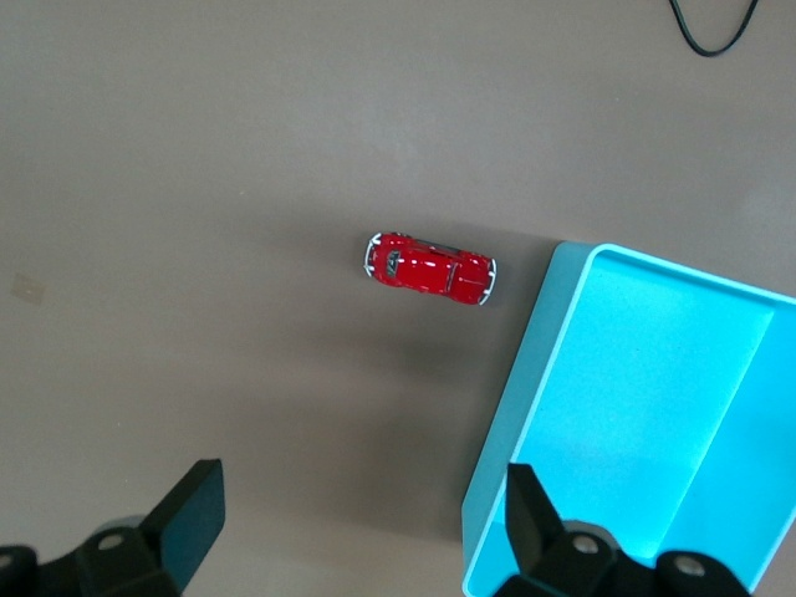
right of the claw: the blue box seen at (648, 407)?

yep

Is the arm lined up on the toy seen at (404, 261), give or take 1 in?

nope

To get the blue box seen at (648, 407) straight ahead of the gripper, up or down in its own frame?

Move down.

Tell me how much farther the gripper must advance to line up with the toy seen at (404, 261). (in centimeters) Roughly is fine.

25 cm ahead.

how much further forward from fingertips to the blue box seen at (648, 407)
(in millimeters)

Around 295 mm forward.

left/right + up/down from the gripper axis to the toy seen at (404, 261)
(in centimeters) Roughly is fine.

Go 2 cm right and 6 cm up.

